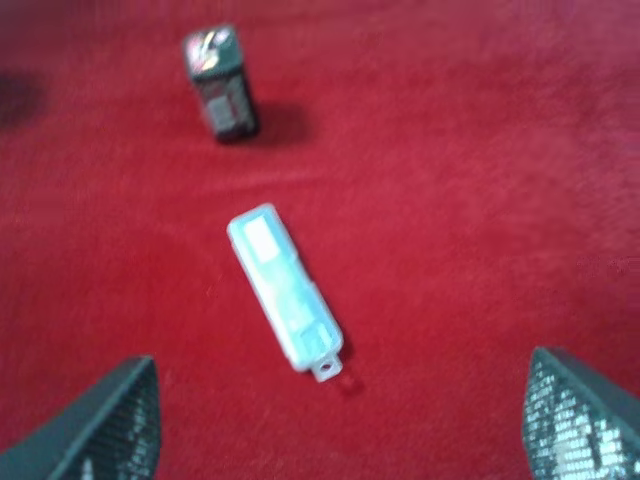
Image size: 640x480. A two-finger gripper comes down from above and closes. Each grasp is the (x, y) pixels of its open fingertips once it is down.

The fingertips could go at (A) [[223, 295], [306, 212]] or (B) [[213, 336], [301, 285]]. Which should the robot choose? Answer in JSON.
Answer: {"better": "A", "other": "finger_hits_object"}

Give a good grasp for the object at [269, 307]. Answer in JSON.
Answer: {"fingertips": [[249, 311], [323, 275]]}

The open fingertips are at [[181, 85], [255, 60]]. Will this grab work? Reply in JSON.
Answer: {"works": true}

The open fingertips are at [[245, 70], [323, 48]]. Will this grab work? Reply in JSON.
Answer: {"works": false, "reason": "finger_hits_object"}

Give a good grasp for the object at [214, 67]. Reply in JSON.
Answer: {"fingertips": [[181, 90], [261, 70]]}

